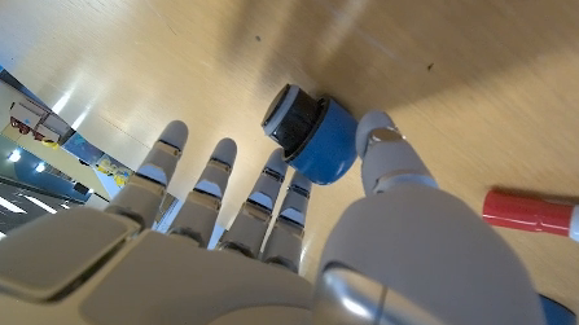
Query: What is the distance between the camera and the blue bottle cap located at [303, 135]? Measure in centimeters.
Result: 14.6 centimeters
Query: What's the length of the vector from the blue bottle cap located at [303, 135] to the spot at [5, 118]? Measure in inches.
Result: 235.2 inches
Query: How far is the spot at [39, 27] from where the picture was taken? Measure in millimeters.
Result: 323 millimeters
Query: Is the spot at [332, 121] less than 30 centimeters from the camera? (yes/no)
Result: Yes
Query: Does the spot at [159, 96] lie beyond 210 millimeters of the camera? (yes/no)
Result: Yes
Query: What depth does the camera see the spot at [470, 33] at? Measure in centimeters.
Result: 10.3 centimeters
